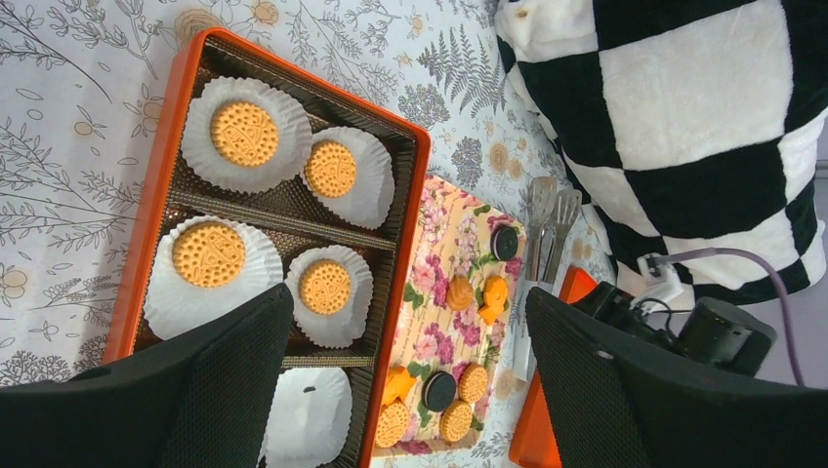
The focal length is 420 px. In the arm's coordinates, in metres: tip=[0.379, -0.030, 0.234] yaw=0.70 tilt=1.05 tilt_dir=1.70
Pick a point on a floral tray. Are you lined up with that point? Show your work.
Floral tray: pixel (443, 338)
Spot straight below the gripper: (213, 252)
Error right in the picture ~ 0.255 m
Error up in the picture ~ -0.116 m
Picture right, in the arm's axes = (cos(yaw), sin(yaw)) = (cos(0.70), sin(0.70)) = (0.765, 0.644)
Picture up, in the arm's axes = (-sin(yaw), cos(yaw)) = (-0.644, 0.765)
Move = error right * picture right + error up * picture up = 0.255 * (0.765, 0.644) + (-0.116) * (-0.644, 0.765) = (0.270, 0.075) m
Target = tip + move = (0.379, -0.030) + (0.270, 0.075) = (0.649, 0.045) m
Length of the move = sqrt(0.270**2 + 0.075**2) = 0.280 m
Lined up (within 0.02 m)? 0.280 >= 0.02, so no
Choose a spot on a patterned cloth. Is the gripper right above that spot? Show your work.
Patterned cloth: pixel (677, 87)
Spot straight below the gripper: (213, 252)
Error right in the picture ~ 0.397 m
Error up in the picture ~ 0.162 m
Picture right, in the arm's axes = (cos(yaw), sin(yaw)) = (cos(0.70), sin(0.70)) = (0.765, 0.644)
Picture up, in the arm's axes = (-sin(yaw), cos(yaw)) = (-0.644, 0.765)
Move = error right * picture right + error up * picture up = 0.397 * (0.765, 0.644) + 0.162 * (-0.644, 0.765) = (0.199, 0.380) m
Target = tip + move = (0.379, -0.030) + (0.199, 0.380) = (0.578, 0.350) m
Length of the move = sqrt(0.199**2 + 0.380**2) = 0.429 m
Lined up (within 0.02 m)? 0.429 >= 0.02, so no
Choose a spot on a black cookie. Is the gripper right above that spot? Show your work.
Black cookie: pixel (440, 384)
Spot straight below the gripper: (213, 252)
Error right in the picture ~ 0.241 m
Error up in the picture ~ -0.164 m
Picture right, in the arm's axes = (cos(yaw), sin(yaw)) = (cos(0.70), sin(0.70)) = (0.765, 0.644)
Picture up, in the arm's axes = (-sin(yaw), cos(yaw)) = (-0.644, 0.765)
Move = error right * picture right + error up * picture up = 0.241 * (0.765, 0.644) + (-0.164) * (-0.644, 0.765) = (0.290, 0.030) m
Target = tip + move = (0.379, -0.030) + (0.290, 0.030) = (0.669, 0.000) m
Length of the move = sqrt(0.290**2 + 0.030**2) = 0.292 m
Lined up (within 0.02 m)? 0.292 >= 0.02, so no
